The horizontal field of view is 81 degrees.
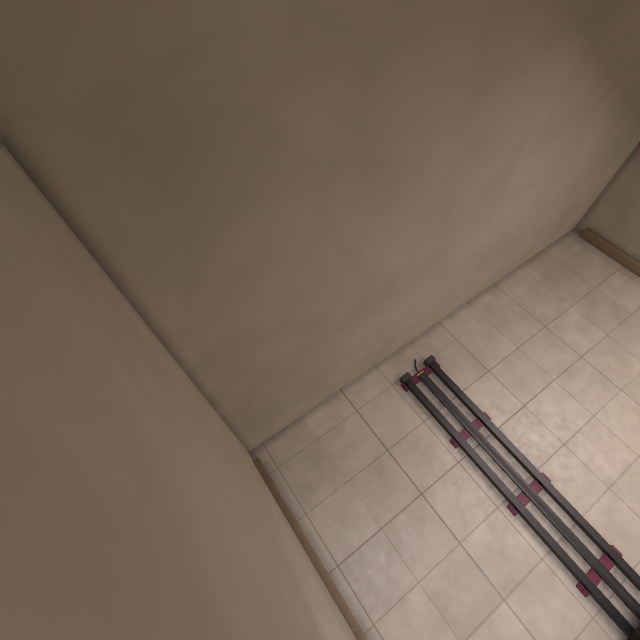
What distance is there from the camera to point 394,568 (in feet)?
6.480

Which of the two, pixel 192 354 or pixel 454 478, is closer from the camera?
pixel 192 354

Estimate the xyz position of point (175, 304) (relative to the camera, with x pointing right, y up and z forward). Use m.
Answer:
(-0.387, 0.041, 1.005)

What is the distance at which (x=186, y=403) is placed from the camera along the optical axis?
0.834m

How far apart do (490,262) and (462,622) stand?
6.619 feet

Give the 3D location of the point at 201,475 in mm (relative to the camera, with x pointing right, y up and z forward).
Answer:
(-167, -219, 528)

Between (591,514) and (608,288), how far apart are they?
5.599ft

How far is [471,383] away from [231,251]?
2.054 metres

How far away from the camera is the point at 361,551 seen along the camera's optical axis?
79.41 inches

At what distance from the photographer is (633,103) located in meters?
1.961

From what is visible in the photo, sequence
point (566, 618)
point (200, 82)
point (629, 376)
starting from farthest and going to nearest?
point (629, 376)
point (566, 618)
point (200, 82)

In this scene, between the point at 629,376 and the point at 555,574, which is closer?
the point at 555,574

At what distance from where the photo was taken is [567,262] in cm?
303.6

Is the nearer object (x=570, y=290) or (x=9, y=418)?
(x=9, y=418)

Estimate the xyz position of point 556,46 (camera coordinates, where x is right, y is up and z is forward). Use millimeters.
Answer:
(755, 873, 1198)

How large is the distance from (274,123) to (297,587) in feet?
3.271

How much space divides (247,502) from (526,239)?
255.7cm

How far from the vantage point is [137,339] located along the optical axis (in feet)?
2.282

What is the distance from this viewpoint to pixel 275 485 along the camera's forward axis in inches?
83.41

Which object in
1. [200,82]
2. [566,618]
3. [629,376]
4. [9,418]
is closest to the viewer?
[9,418]

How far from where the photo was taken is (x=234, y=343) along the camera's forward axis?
4.323 feet

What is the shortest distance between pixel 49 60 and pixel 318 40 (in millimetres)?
460

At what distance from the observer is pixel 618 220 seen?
289.7 centimetres
